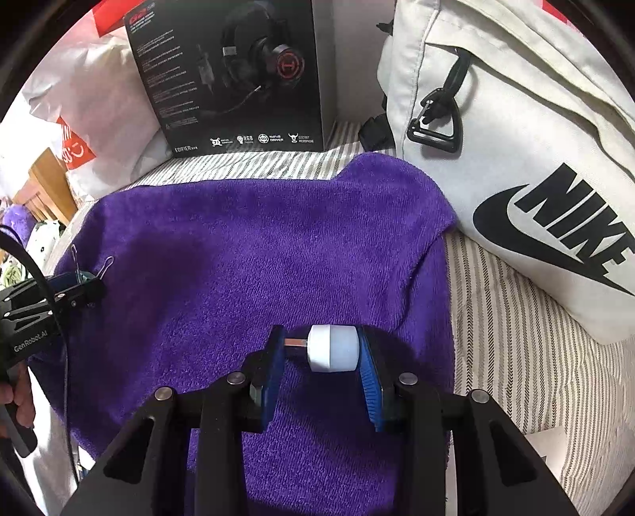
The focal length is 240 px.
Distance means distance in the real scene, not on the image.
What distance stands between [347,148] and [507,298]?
0.211 m

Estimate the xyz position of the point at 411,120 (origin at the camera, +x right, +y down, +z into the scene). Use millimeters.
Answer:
(56, -95, 127)

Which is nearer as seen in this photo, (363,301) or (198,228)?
(363,301)

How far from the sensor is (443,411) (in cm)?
6.2

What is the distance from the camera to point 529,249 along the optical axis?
0.374ft

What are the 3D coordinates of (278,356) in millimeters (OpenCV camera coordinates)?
(-18, 35, 93)

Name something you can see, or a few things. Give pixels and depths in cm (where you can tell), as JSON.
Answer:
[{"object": "striped bedsheet", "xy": [516, 337], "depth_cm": 11.9}, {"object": "small white cylindrical plug", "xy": [333, 348], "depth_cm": 10.3}, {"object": "towel", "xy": [258, 258], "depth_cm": 15.8}, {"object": "clip", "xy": [83, 274]}]

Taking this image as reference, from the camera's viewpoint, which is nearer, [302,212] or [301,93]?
[302,212]

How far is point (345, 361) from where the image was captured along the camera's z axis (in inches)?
4.01

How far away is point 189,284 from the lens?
15.2 centimetres

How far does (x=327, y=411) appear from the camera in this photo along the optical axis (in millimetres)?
106

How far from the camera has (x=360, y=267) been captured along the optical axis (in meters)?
0.143

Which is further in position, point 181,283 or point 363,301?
point 181,283

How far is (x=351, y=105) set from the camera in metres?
0.258

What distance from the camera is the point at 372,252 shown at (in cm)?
14.3

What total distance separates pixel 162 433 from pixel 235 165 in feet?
0.820

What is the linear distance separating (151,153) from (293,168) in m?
0.212

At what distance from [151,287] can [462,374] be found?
219mm
